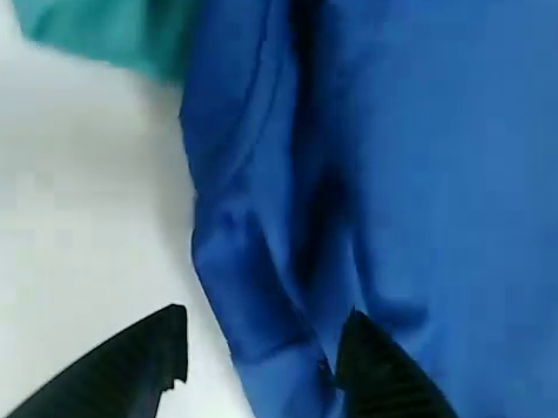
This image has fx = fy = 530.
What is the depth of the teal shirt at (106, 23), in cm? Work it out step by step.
True span ≈ 5.1 cm
Endpoints: (19, 23), (190, 23)
Apparent span = 190 - 19 = 171 px
Depth = focal length · true span / apparent span = 530 · 5.1 / 171 = 15.8 cm
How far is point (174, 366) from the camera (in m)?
0.128
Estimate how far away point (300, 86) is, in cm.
17.0
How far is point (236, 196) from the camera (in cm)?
17.0
